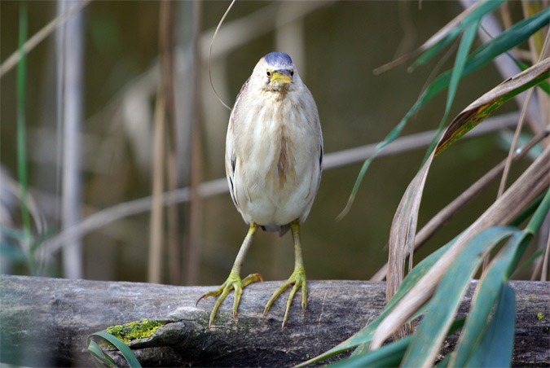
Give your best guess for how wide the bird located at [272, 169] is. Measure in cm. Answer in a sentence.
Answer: My estimate is 8.1 centimeters.
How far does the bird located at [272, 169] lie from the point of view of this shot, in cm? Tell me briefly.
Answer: 68.0 centimeters, roughly.
